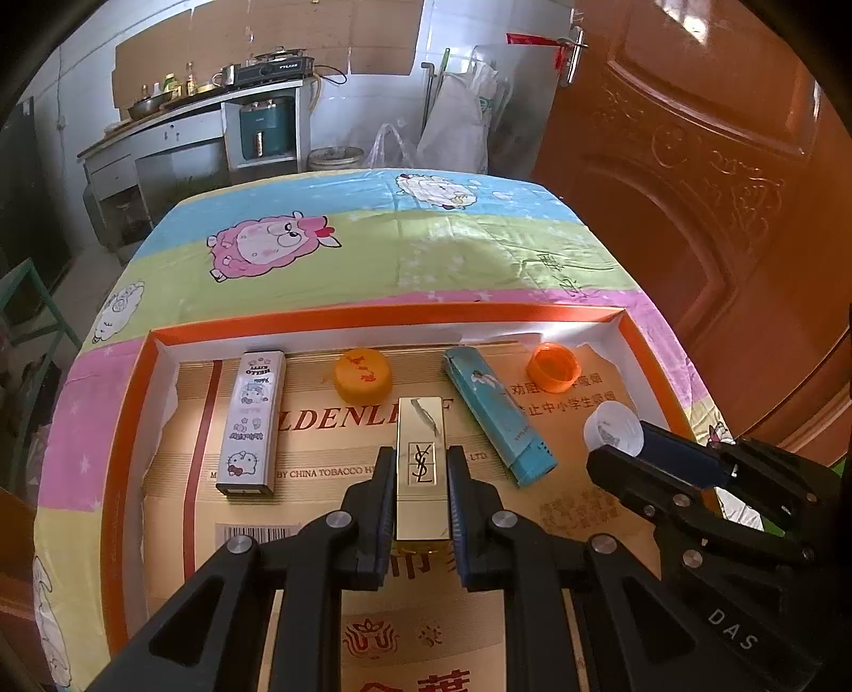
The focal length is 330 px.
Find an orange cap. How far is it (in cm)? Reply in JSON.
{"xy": [362, 371], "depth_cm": 16.0}
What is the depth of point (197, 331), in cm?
14.5
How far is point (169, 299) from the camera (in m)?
0.196
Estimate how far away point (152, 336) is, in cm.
13.5
